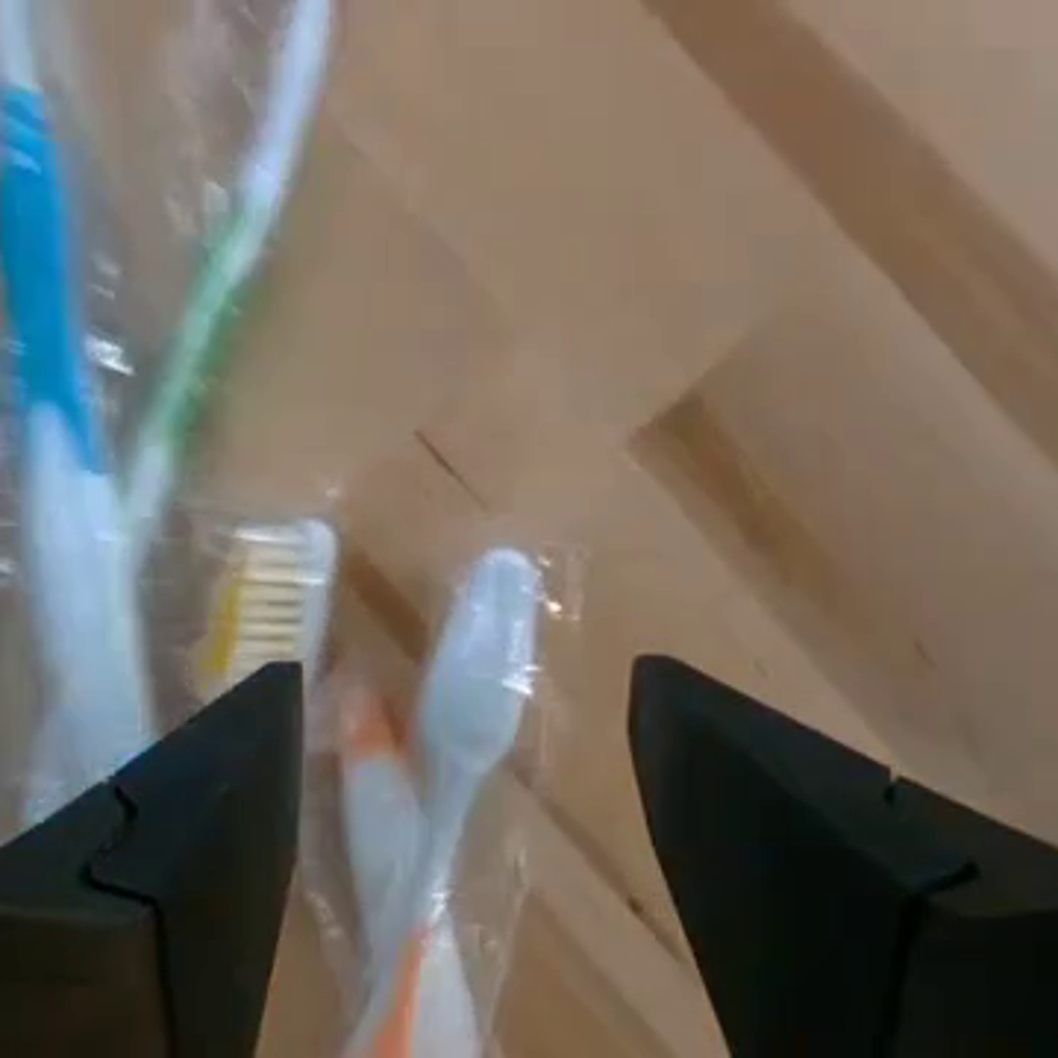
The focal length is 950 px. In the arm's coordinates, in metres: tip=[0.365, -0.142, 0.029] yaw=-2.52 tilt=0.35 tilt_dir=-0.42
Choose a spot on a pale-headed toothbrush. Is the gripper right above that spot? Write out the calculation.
Pale-headed toothbrush: pixel (468, 674)
Going straight down, the gripper lands at: (503, 640)
Gap right in the picture ≈ -0.005 m
Gap up in the picture ≈ -0.005 m
Picture right, in the arm's axes = (cos(yaw), sin(yaw)) = (cos(-2.52), sin(-2.52)) = (-0.813, -0.582)
Picture up, in the arm's axes = (-sin(yaw), cos(yaw)) = (0.582, -0.813)
Move = gap right × picture right + gap up × picture up = -0.005 × (-0.813, -0.582) + (-0.005) × (0.582, -0.813) = (0.001, 0.007) m
Goal = tip + move = (0.365, -0.142) + (0.001, 0.007) = (0.366, -0.135) m
Distance to move = √(0.001² + 0.007²) = 0.007 m
Lined up (within 0.02 m)? 0.007 < 0.02, so yes
